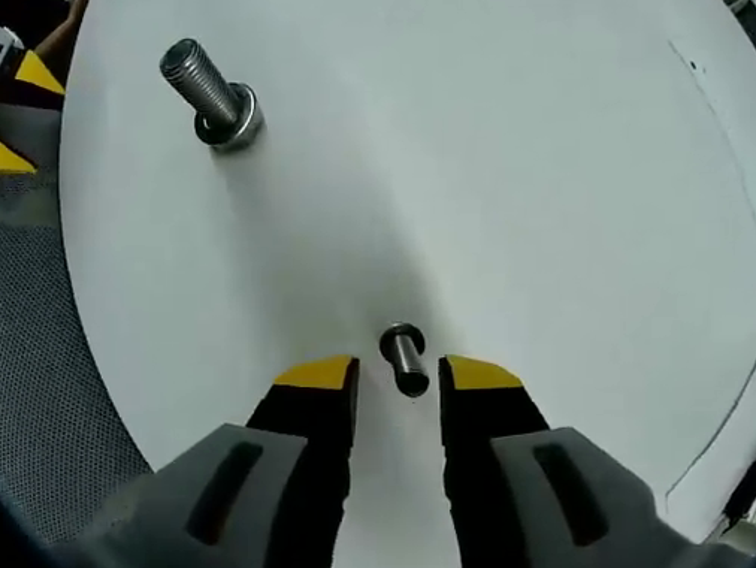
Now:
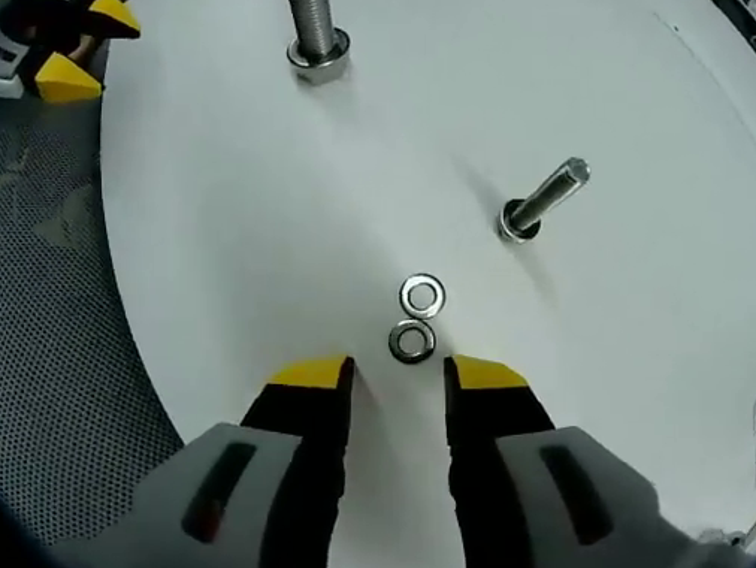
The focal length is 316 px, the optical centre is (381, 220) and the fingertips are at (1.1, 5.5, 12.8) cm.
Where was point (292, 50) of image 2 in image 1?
[194, 121]
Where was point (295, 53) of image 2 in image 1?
[197, 124]
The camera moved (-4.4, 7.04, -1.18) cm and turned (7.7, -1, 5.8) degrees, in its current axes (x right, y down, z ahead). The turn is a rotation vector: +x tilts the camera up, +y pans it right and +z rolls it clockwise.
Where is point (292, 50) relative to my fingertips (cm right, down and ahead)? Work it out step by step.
Match in image 1: (194, 121)
Lens distortion: too large to triangulate
Depth by eye ≈ 16.0 cm
Right of the camera ≈ -5.3 cm
Down from the camera ≈ -10.0 cm
From the fingertips = (right, down, depth) - fingertips = (-5.3, -10.0, 16.0) - (1.1, 5.5, 12.8) = (-6.4, -15.5, 3.2) cm
Between the fingers? no
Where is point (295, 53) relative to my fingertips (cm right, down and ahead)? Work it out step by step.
Match in image 1: (197, 124)
Lens distortion: too large to triangulate
Depth by eye ≈ 15.9 cm
Right of the camera ≈ -5.0 cm
Down from the camera ≈ -9.7 cm
From the fingertips = (right, down, depth) - fingertips = (-5.0, -9.7, 15.9) - (1.1, 5.5, 12.8) = (-6.1, -15.2, 3.1) cm
Between the fingers? no
